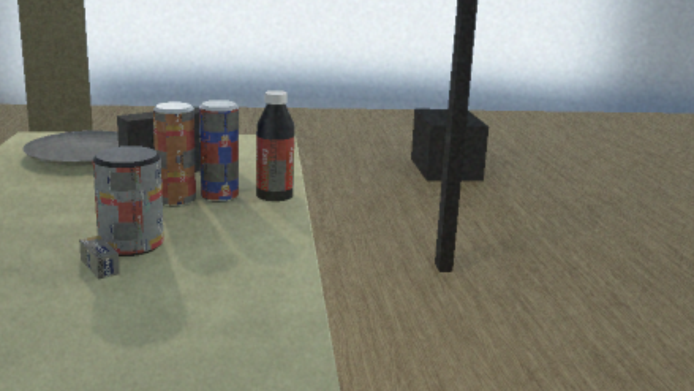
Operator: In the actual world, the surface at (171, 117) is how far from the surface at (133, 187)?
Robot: 16cm
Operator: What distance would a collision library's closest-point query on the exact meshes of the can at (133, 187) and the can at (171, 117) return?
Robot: 9cm
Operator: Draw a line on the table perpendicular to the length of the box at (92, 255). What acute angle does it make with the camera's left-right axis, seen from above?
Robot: 39 deg
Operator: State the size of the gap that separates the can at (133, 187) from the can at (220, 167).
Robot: 13cm
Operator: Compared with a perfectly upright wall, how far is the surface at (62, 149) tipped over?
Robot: 88 deg
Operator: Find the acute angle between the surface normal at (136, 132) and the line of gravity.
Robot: 90 deg
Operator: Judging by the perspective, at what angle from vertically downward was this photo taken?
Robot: 71 deg
